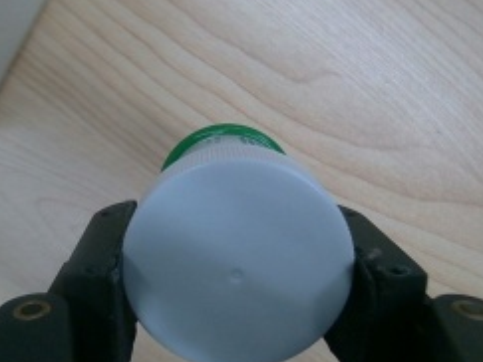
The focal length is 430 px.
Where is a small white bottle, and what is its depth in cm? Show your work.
Location: (239, 251)
Endpoints: (159, 342), (308, 174)
Span in pixels = √((308 - 159)² + (342 - 174)²) = 225 px
Actual span ≈ 4.4 cm
Depth = focal length × actual span / span in pixels = 430 × 4.4 / 225 = 8.4 cm
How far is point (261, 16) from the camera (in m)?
0.180
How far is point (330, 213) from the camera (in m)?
0.080
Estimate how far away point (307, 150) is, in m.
0.194
